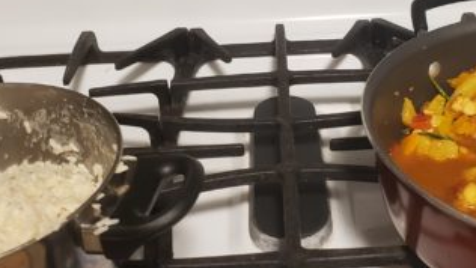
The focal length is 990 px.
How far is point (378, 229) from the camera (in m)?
0.691
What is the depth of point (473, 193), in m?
0.656
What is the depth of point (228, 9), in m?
0.908
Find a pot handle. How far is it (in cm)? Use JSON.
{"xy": [145, 204], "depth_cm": 59.8}
